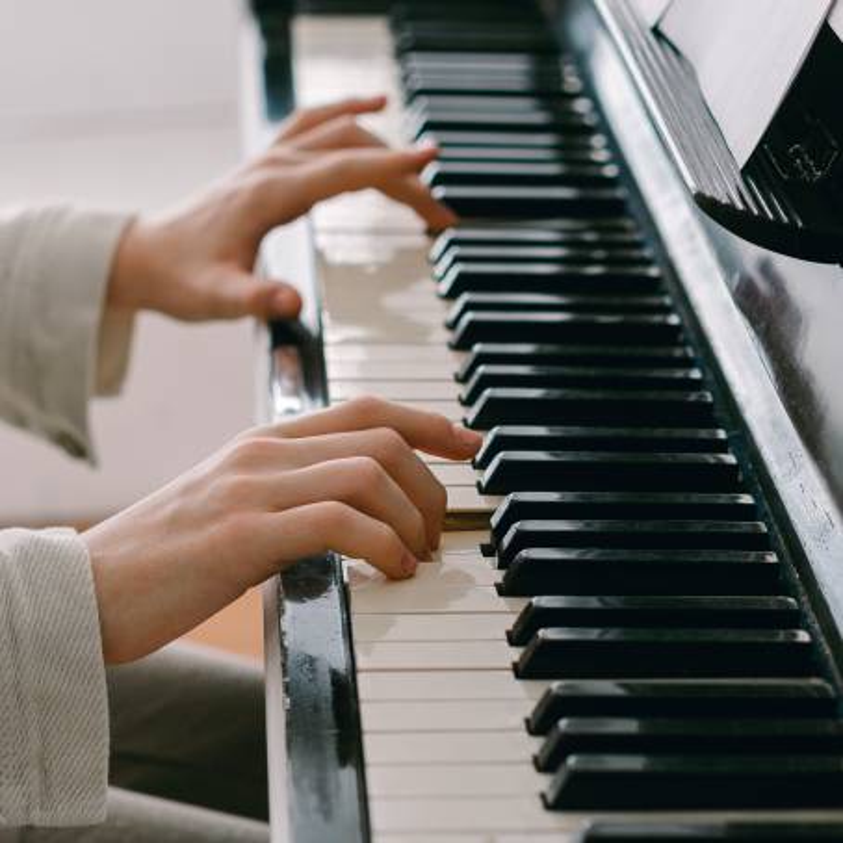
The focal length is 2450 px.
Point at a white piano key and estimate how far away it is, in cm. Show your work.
Position in the image: (472, 816)
Edges: (370, 814), (583, 819)
Apparent size = √((583 - 370)² + (819 - 814)²) = 213 px
Real size ≈ 6.0 cm
Distance = focal length × real size / apparent size = 2450 × 6.0 / 213 = 69.0 cm
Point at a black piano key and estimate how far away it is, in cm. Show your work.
Position in the image: (684, 699)
Edges: (535, 706), (832, 695)
Apparent size = √((832 - 535)² + (706 - 695)²) = 297 px
Real size ≈ 8.7 cm
Distance = focal length × real size / apparent size = 2450 × 8.7 / 297 = 71.8 cm
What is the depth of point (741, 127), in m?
0.831
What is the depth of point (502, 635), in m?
0.756
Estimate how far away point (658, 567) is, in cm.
77.5
